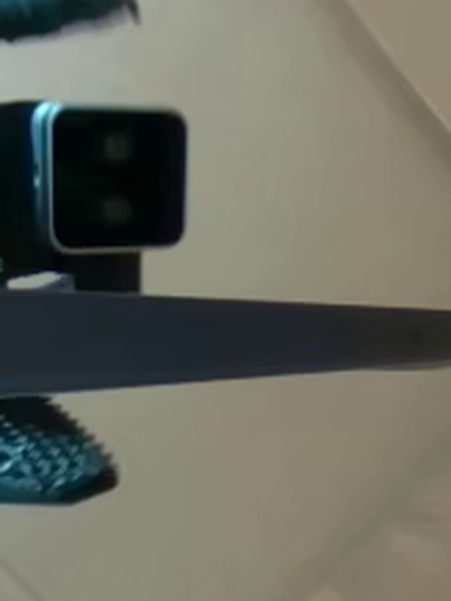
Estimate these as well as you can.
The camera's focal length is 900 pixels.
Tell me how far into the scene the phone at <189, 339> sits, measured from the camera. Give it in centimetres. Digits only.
9.0
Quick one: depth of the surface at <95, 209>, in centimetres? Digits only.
26.2
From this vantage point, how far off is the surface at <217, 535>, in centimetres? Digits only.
91.9
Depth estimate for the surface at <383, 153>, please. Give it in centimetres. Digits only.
94.5
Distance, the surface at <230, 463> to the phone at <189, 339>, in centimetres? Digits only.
85.0
